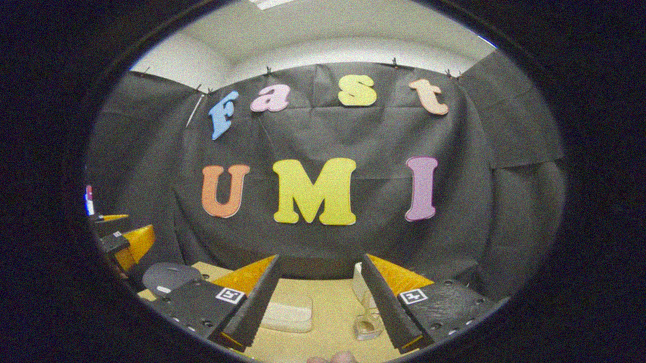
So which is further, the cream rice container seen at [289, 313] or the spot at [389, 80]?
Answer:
the spot at [389, 80]
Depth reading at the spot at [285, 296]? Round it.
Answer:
51 centimetres
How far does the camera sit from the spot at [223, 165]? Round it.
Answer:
73 centimetres
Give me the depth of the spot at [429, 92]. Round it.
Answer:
58 centimetres
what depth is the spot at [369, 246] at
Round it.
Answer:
64 centimetres
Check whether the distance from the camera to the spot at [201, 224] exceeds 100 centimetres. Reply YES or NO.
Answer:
NO
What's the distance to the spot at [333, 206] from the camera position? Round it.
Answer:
65 centimetres
